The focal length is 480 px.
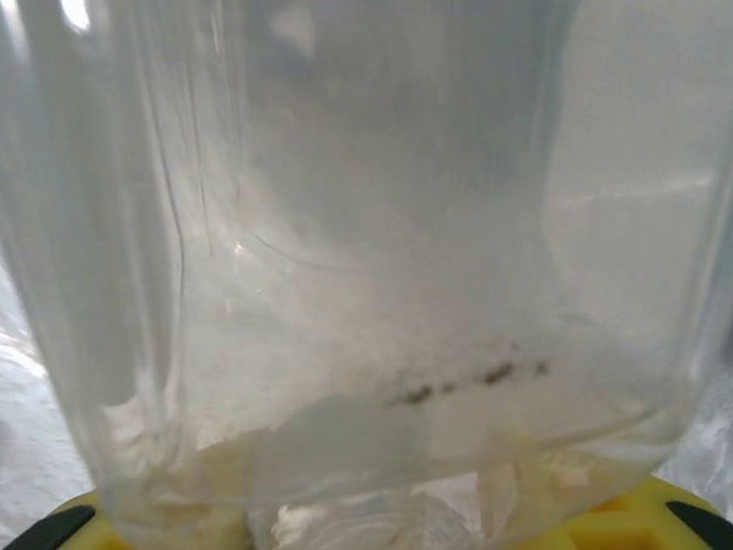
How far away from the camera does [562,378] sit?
264 mm

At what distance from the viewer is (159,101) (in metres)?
0.216

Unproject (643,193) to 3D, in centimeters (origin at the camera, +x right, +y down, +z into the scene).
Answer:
(15.7, -4.6, 26.7)

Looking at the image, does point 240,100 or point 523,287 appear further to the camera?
point 523,287

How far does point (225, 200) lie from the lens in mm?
223

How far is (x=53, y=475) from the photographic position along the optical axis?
0.658 feet

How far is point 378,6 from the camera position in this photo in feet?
0.686

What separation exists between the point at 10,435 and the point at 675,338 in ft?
1.102

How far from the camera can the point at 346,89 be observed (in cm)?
21.0

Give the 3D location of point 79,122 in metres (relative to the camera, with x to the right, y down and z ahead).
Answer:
(-0.127, -0.068, 0.211)

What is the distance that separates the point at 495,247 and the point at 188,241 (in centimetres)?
15.5

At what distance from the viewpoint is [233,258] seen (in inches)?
8.89

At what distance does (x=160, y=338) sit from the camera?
221mm

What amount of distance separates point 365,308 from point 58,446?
5.73 inches

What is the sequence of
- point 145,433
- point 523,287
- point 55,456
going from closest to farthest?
point 55,456 < point 145,433 < point 523,287

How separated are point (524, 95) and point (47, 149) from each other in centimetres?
22.8

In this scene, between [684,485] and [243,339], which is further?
[684,485]
